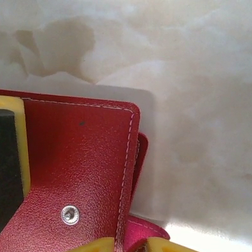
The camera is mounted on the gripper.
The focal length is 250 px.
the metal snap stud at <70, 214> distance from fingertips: 3.7 cm
